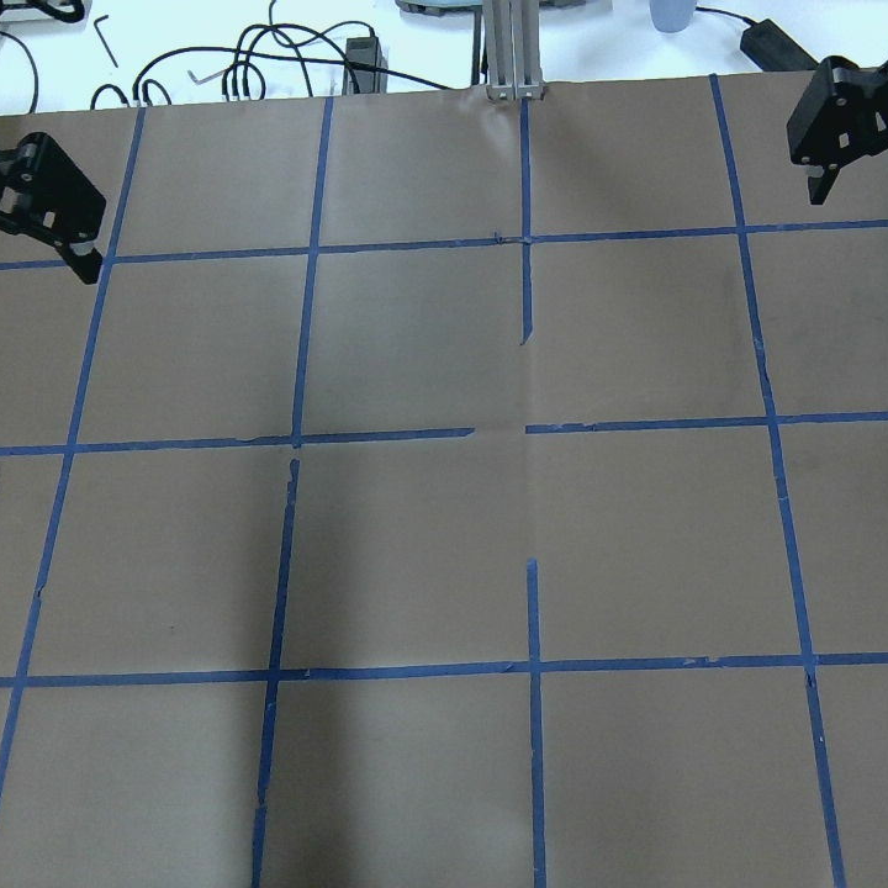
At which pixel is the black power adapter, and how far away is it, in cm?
(765, 43), 116.3 cm
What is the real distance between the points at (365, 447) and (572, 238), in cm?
33.8
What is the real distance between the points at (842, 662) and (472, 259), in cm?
57.0
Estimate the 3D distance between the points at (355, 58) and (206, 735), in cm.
90.2
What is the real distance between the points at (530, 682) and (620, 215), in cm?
53.4
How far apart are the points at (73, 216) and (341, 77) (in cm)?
81.1
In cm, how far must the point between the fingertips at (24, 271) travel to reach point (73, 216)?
9.6
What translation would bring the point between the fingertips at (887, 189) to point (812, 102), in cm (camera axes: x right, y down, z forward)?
-7.3, -2.8, -7.0
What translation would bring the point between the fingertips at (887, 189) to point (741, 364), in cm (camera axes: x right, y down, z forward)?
0.0, 8.1, 34.9
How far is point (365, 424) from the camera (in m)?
0.900
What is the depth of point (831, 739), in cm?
74.6
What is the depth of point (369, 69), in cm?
118.3
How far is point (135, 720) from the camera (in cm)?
78.3
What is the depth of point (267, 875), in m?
0.724
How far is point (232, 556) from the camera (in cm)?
84.8
